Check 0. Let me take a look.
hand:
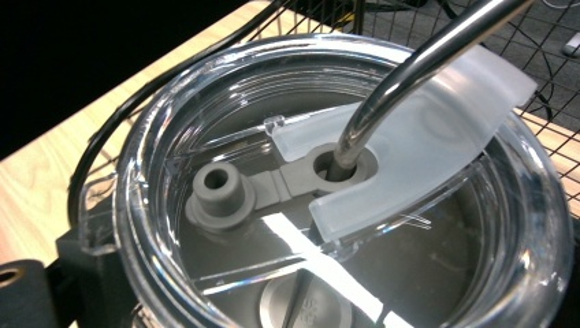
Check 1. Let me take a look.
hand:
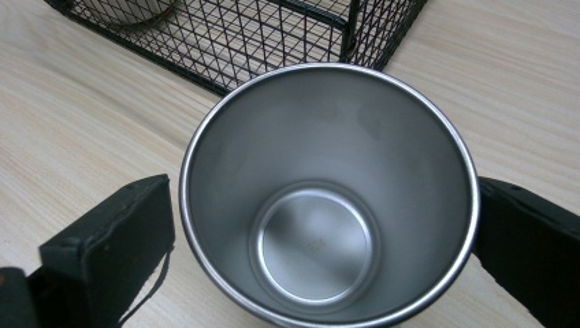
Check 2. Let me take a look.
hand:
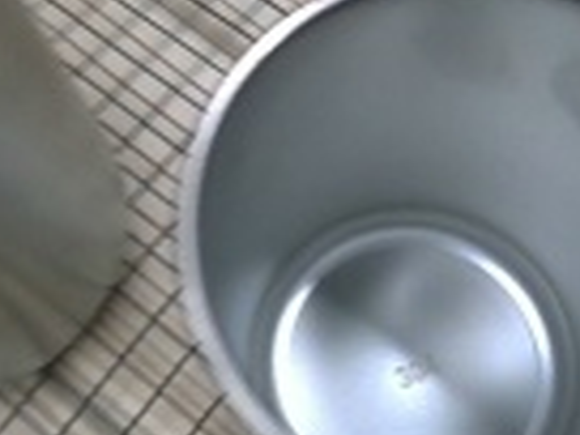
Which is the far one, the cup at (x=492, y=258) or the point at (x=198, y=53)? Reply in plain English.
I'd go with the point at (x=198, y=53).
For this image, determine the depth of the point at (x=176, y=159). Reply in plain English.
Estimated at 10.1 inches.
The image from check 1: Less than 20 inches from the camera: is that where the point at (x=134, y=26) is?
yes
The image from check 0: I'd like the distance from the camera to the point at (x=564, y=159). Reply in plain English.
Maybe 9.8 inches.
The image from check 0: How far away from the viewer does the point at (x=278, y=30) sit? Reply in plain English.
Looks like 15.5 inches.
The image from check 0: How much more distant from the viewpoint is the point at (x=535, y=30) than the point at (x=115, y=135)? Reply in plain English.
That's about 35.3 inches.
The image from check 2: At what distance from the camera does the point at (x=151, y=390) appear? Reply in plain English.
Looks like 9.1 inches.
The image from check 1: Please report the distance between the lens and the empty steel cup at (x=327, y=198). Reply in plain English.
The camera is 4.7 inches from the empty steel cup at (x=327, y=198).
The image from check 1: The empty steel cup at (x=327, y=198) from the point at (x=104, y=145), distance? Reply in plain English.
Straight line: 7.1 inches.
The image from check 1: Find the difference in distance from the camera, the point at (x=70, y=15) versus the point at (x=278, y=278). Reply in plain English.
6.9 inches farther.
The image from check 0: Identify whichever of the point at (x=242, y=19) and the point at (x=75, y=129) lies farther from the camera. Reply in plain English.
My answer is the point at (x=242, y=19).
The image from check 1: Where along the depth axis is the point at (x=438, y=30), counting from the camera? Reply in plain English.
10.2 inches or so.
